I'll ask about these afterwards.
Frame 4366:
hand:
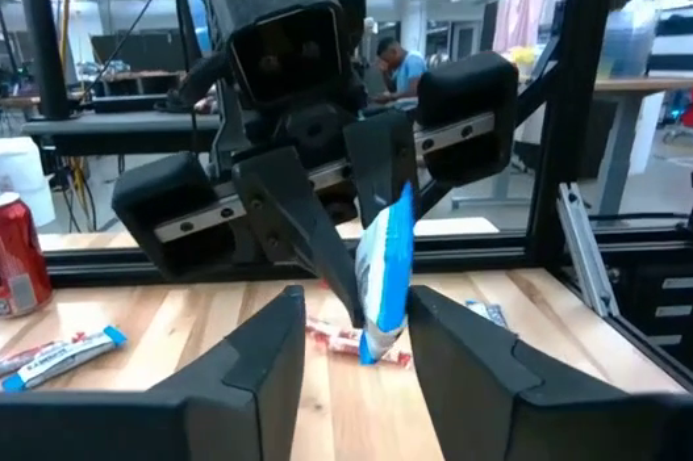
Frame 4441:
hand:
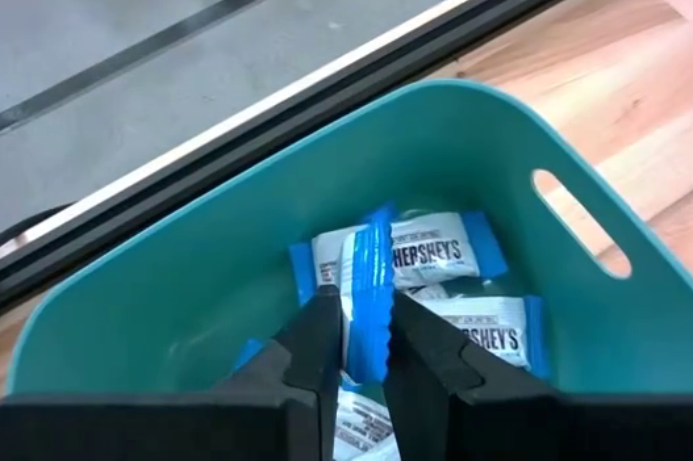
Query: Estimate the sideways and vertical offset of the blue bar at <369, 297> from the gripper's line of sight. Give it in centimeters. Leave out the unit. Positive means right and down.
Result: [+0.0, -1.2]
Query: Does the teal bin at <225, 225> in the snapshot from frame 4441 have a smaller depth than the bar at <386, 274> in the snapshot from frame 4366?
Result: No
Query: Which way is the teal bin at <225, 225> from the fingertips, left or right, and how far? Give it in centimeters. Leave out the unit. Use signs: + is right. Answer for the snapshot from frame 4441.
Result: -4.7
